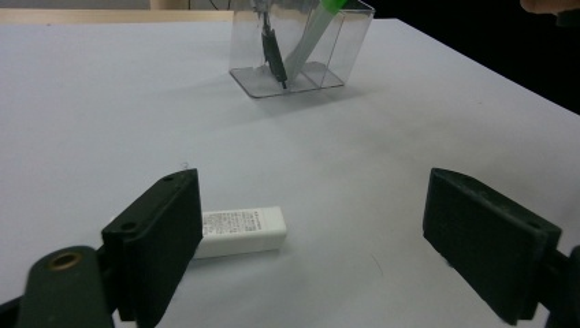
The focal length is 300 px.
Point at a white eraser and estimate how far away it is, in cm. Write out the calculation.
Location: (240, 230)
Opposite edges: (236, 209), (241, 253)
Size in the image = √((241 − 236)² + (253 − 209)²) = 44 px
Actual size ≈ 2.4 cm
Depth = focal length × actual size / size in the image = 300 × 2.4 / 44 = 16.4 cm
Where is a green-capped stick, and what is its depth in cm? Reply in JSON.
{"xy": [322, 21], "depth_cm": 26.3}
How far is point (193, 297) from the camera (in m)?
0.147
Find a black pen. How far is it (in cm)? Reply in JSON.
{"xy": [274, 55], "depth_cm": 26.3}
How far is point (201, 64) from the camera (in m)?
0.313
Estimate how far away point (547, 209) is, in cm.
26.5
